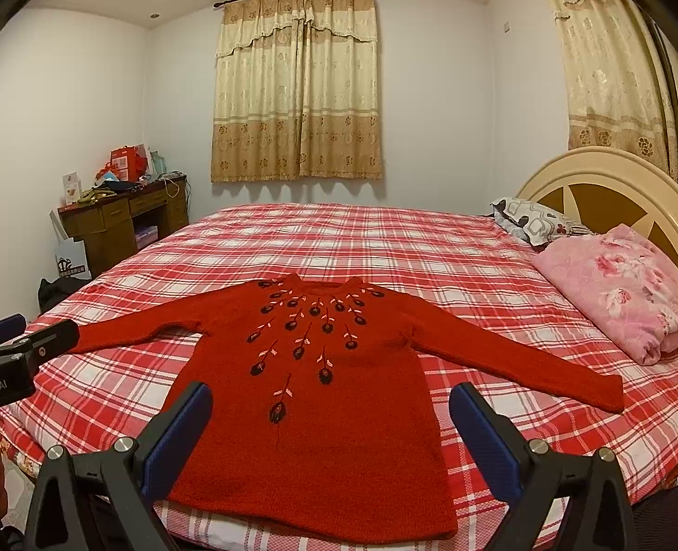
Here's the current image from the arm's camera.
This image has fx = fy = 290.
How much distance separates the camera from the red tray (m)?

no red tray visible

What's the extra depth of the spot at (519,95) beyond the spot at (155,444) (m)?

1.398 meters

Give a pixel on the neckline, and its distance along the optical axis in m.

(322,286), 0.623 meters

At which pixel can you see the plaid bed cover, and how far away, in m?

(420,242), 0.962 meters

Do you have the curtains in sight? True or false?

true

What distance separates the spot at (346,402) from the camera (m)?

0.327 meters

